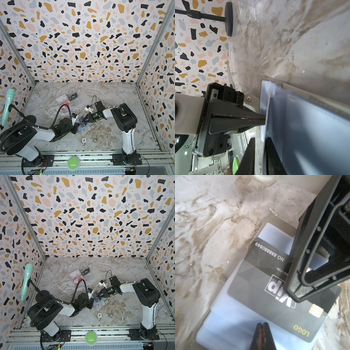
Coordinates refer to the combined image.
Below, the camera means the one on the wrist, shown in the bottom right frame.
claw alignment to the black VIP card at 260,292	0.2 cm to the left and 3.0 cm up
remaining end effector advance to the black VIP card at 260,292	0.9 cm
